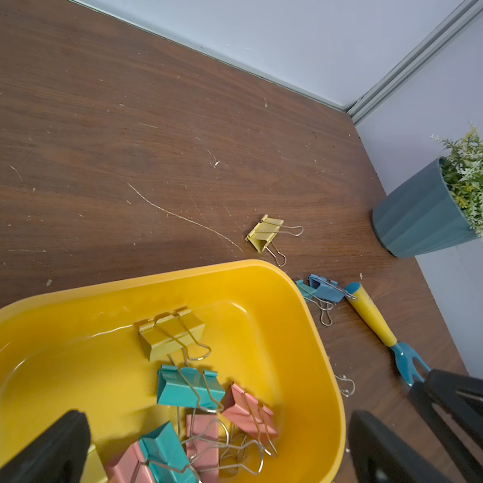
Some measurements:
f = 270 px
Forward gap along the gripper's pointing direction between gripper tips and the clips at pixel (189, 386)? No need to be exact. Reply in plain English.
I'd say 8 centimeters.

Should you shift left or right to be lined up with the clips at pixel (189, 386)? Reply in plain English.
I'd say left.

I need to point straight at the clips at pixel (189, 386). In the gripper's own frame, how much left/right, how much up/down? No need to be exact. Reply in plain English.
It's 2 centimeters to the left and 9 centimeters down in the gripper's frame.

